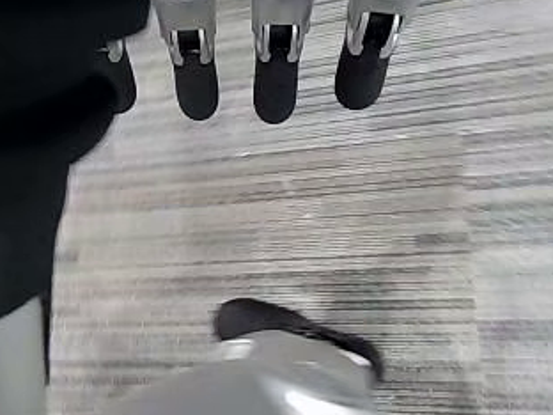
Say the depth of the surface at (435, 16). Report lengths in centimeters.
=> Its depth is about 67.2 cm.
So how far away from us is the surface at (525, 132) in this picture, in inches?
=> It's roughly 24.8 in from the lens.
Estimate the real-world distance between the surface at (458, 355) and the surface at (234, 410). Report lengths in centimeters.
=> 41.1 cm or so.
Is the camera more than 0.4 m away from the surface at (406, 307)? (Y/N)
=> Y.
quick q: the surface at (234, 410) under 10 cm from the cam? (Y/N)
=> N.
